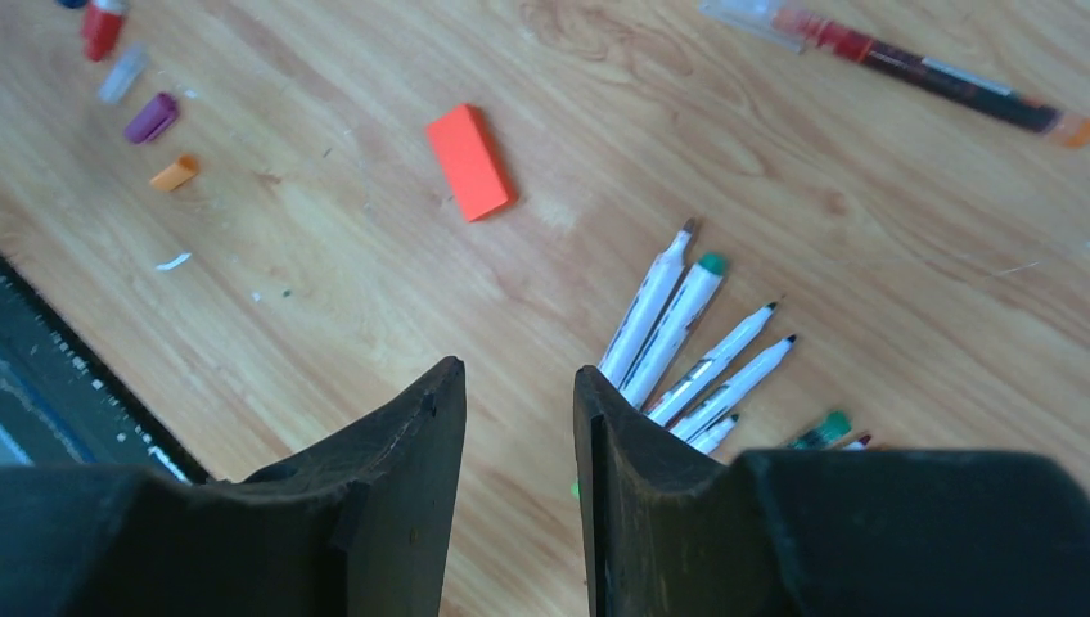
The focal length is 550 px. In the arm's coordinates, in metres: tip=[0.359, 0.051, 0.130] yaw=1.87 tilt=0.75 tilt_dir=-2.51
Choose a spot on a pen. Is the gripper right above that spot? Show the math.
Pen: at (732, 346)
Where the gripper would land: (604, 301)
Offset right in the image: about 0.058 m
Offset up in the image: about -0.016 m
Image right, in the arm's axes = (cos(yaw), sin(yaw)) = (cos(1.87), sin(1.87)) = (-0.295, 0.956)
Image up, in the arm's axes = (-sin(yaw), cos(yaw)) = (-0.956, -0.295)
Move = offset right * image right + offset up * image up = 0.058 * (-0.295, 0.956) + (-0.016) * (-0.956, -0.295) = (-0.002, 0.060) m
Goal = tip + move = (0.359, 0.051) + (-0.002, 0.060) = (0.357, 0.111) m
Distance to move = sqrt((-0.002)^2 + 0.060^2) = 0.060 m
Lined up (within 0.02 m)? 0.060 >= 0.02, so no
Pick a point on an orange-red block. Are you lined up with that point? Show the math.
Orange-red block: at (459, 138)
Where the gripper would land: (604, 301)
Offset right in the image: about -0.067 m
Offset up in the image: about 0.076 m
Image right, in the arm's axes = (cos(yaw), sin(yaw)) = (cos(1.87), sin(1.87)) = (-0.295, 0.956)
Image up, in the arm's axes = (-sin(yaw), cos(yaw)) = (-0.956, -0.295)
Move = offset right * image right + offset up * image up = -0.067 * (-0.295, 0.956) + 0.076 * (-0.956, -0.295) = (-0.053, -0.086) m
Goal = tip + move = (0.359, 0.051) + (-0.053, -0.086) = (0.306, -0.035) m
Distance to move = sqrt((-0.053)^2 + (-0.086)^2) = 0.101 m
Lined up (within 0.02 m)? 0.101 >= 0.02, so no
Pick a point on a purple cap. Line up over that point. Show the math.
Purple cap: at (157, 116)
Where the gripper would land: (604, 301)
Offset right in the image: about -0.271 m
Offset up in the image: about 0.101 m
Image right, in the arm's axes = (cos(yaw), sin(yaw)) = (cos(1.87), sin(1.87)) = (-0.295, 0.956)
Image up, in the arm's axes = (-sin(yaw), cos(yaw)) = (-0.956, -0.295)
Move = offset right * image right + offset up * image up = -0.271 * (-0.295, 0.956) + 0.101 * (-0.956, -0.295) = (-0.017, -0.289) m
Goal = tip + move = (0.359, 0.051) + (-0.017, -0.289) = (0.342, -0.238) m
Distance to move = sqrt((-0.017)^2 + (-0.289)^2) = 0.289 m
Lined up to begin with (within 0.02 m)? 0.289 >= 0.02, so no
